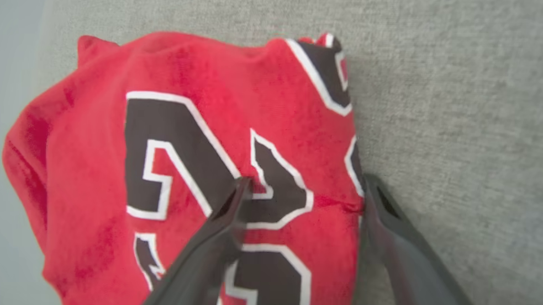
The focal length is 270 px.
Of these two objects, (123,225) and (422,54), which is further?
(123,225)

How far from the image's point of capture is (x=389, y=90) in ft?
0.276

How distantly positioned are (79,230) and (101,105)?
6.4 cm

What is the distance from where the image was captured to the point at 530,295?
0.061 m

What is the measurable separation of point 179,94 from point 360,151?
0.071 m

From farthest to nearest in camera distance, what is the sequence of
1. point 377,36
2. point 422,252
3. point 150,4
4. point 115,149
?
point 150,4 > point 115,149 > point 377,36 > point 422,252

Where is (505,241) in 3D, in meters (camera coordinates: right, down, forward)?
(0.062, 0.023, 0.065)

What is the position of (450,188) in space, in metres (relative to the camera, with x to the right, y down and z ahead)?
(0.051, 0.010, 0.073)

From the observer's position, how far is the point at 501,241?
0.065 m

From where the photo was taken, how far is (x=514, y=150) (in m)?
0.064

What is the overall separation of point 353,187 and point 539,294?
0.180 ft

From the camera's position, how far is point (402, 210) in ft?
0.255

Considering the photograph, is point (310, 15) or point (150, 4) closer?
point (310, 15)

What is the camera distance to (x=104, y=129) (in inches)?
5.42

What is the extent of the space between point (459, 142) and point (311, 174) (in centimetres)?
4.4

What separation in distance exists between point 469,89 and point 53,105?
0.200m

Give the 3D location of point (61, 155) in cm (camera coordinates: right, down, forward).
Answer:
(-11.4, 0.2, 15.6)

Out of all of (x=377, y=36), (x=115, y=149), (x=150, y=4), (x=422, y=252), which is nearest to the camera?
(x=422, y=252)

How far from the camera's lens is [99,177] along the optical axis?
0.143 meters

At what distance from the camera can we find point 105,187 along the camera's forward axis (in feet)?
0.463

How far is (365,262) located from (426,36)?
0.246 feet

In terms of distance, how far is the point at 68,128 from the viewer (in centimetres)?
15.8

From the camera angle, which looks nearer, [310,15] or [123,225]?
[310,15]
